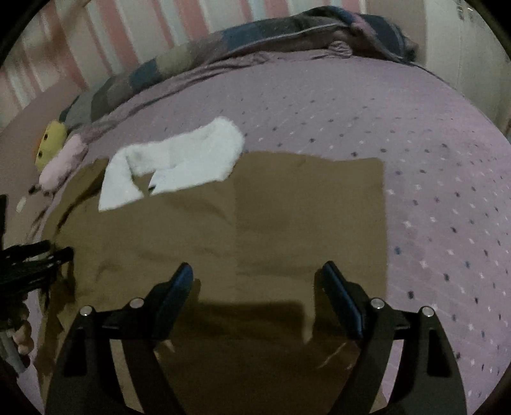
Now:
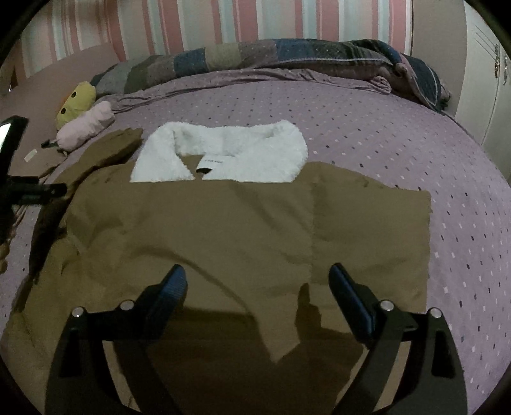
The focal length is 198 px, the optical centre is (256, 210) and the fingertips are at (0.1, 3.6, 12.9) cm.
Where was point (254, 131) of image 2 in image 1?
[193, 136]
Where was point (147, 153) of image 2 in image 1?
[106, 184]
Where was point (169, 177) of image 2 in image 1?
[125, 201]
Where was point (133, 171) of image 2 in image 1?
[99, 203]
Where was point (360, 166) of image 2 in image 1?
[310, 142]
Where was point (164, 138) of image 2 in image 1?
[119, 165]
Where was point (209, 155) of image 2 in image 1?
[158, 171]
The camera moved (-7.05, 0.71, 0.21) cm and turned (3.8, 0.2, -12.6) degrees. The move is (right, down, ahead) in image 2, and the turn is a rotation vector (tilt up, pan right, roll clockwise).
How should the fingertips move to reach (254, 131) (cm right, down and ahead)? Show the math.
Match in image 1: (193, 136)
Lens distortion: too large to triangulate
Depth ≈ 30.0 cm
Right of the camera ≈ -0.3 cm
Down from the camera ≈ -12.7 cm
From the fingertips = (right, down, depth) - fingertips = (-0.3, -12.7, 30.0) - (0.1, 3.6, 12.9) = (-0.4, -16.3, 17.1) cm
Between the fingers? no
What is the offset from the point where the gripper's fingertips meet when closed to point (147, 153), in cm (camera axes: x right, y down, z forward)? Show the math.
Match in image 1: (106, 184)
Lens distortion: too large to triangulate
Depth ≈ 25.5 cm
Right of the camera ≈ -16.3 cm
Down from the camera ≈ -8.5 cm
From the fingertips = (right, down, depth) - fingertips = (-16.3, -8.5, 25.5) - (0.1, 3.6, 12.9) = (-16.4, -12.1, 12.6) cm
Between the fingers? no
